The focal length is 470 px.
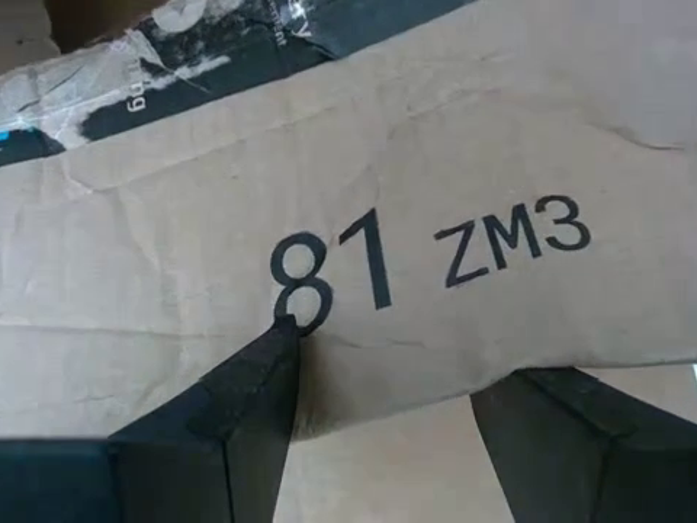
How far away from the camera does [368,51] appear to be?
0.399 ft

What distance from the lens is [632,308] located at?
8.3cm

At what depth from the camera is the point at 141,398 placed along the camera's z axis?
107 mm

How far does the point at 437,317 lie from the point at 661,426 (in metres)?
0.04

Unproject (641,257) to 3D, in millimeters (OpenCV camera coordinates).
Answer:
(53, -1, 85)

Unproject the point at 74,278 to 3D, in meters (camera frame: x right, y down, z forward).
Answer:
(-0.071, 0.004, 0.121)

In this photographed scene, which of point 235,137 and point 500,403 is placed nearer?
point 500,403

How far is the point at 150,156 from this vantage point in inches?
5.09

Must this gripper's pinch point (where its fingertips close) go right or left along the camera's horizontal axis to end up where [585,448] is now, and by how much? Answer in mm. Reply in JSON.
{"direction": "right", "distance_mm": 23}

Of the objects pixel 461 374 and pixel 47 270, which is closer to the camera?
pixel 461 374

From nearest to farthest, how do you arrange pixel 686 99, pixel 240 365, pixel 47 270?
pixel 240 365 → pixel 686 99 → pixel 47 270

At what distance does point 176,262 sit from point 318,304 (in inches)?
1.58

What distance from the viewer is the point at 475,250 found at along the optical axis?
0.09 m

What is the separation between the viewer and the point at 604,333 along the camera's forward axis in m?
0.08

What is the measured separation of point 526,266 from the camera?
0.291 ft

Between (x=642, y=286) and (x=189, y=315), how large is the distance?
9.4 centimetres

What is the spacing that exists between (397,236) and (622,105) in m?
0.06

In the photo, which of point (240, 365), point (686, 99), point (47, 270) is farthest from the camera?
point (47, 270)

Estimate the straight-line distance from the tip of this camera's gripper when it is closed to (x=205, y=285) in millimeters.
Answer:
45

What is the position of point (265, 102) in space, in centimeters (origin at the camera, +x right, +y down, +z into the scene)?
(-2.2, -4.2, 12.5)

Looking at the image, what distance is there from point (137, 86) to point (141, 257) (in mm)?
51

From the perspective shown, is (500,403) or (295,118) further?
(295,118)

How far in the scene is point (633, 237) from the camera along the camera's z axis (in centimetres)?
8.7

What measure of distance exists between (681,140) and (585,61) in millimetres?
27

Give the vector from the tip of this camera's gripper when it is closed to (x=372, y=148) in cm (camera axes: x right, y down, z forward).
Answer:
(-0.3, -4.6, 0.1)

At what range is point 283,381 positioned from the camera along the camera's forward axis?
8.6cm
